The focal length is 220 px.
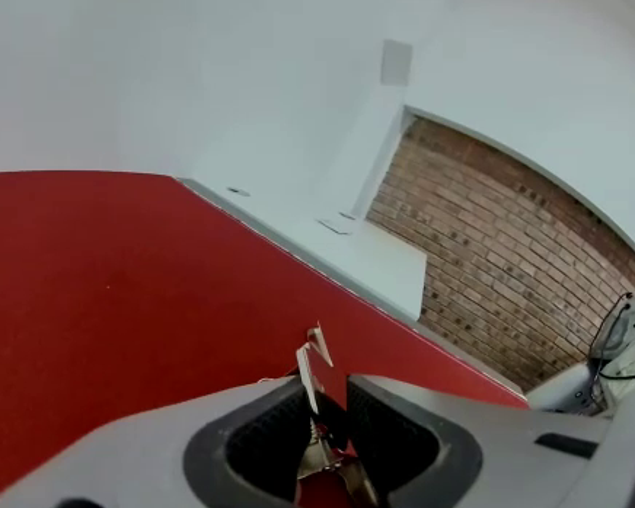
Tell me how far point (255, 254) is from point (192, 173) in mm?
399

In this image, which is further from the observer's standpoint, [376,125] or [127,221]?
[376,125]

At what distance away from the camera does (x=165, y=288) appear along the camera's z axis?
16.9 centimetres

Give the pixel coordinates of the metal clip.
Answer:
(305, 366)

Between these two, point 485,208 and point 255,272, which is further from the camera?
point 485,208

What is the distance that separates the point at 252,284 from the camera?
228 mm

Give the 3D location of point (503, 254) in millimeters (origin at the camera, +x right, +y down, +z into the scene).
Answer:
(1043, -16, 1012)

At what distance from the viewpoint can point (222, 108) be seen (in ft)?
1.620

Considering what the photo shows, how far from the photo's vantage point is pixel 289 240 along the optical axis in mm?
389

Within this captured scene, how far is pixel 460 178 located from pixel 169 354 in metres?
1.416

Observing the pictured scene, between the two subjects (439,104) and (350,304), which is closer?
(350,304)

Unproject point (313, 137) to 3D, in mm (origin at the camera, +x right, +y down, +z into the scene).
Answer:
(-17, -480, 855)

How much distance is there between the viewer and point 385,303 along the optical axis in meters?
0.319

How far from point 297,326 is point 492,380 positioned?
0.279 metres

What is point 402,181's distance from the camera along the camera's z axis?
1.245 metres

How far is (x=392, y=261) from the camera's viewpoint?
558 millimetres

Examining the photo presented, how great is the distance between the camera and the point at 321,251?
40.8cm

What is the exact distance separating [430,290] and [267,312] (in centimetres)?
127.6
